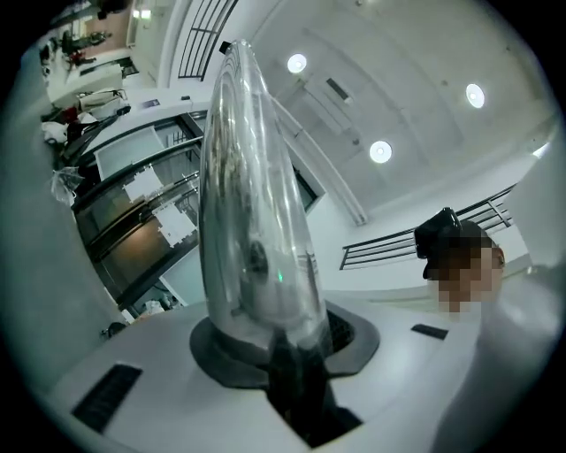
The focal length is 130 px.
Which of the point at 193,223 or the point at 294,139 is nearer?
the point at 193,223

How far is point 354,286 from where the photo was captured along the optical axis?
2.08m

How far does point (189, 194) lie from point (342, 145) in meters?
4.08

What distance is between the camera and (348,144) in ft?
10.89

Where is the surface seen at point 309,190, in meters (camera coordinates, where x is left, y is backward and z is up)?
(-0.820, -3.877, 0.988)

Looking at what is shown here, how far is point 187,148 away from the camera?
2084 mm

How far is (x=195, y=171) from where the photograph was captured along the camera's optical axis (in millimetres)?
2080

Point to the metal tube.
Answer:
(251, 221)

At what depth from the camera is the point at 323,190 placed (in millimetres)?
3705

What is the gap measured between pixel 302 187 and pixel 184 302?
375.6cm

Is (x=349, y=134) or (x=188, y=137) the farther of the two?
(x=349, y=134)

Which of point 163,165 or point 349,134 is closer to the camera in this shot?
point 163,165

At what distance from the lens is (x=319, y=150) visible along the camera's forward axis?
3319 millimetres

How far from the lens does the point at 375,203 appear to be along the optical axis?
3667 mm

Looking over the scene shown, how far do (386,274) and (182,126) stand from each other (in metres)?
4.99

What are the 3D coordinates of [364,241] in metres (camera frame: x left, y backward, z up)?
(-2.046, -3.002, -0.435)

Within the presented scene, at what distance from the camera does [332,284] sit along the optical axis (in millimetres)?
2479

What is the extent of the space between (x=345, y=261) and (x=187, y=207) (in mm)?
3376
